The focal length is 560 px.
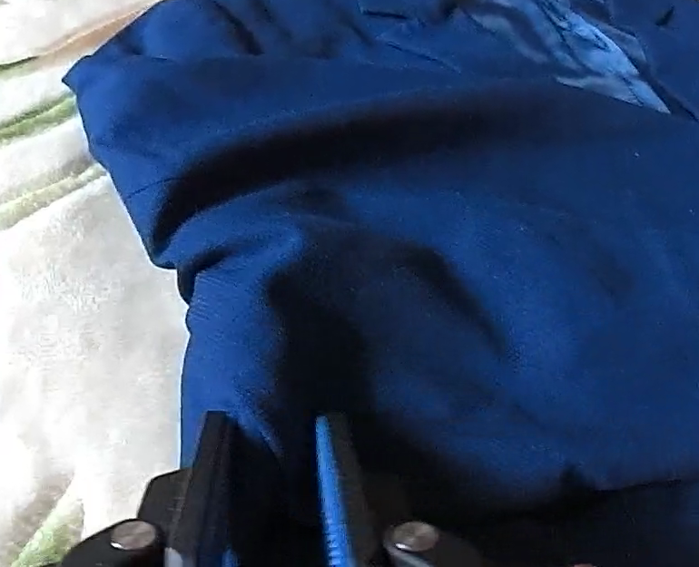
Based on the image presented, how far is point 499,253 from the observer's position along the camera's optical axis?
0.510ft

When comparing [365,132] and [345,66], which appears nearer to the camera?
[365,132]

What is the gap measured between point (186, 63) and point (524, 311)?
147 mm

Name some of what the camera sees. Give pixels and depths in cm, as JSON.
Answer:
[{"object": "blue jacket", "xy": [517, 245], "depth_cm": 15.7}]

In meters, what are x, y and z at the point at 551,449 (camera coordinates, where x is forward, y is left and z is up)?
(0.124, -0.049, -0.039)

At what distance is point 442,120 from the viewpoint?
0.18 metres

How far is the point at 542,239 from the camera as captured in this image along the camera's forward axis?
0.16 metres

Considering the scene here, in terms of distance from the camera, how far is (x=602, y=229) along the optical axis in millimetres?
172

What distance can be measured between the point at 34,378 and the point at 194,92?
108mm

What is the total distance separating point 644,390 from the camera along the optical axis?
0.444 feet

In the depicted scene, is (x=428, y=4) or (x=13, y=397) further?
(x=428, y=4)

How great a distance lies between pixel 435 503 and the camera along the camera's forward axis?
0.12 meters

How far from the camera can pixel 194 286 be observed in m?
0.14

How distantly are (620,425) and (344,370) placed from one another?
0.07m

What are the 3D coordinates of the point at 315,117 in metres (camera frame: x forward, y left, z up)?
(0.161, 0.009, 0.049)

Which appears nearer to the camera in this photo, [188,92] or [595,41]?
[188,92]

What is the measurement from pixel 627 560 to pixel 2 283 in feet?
0.66

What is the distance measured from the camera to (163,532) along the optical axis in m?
0.07
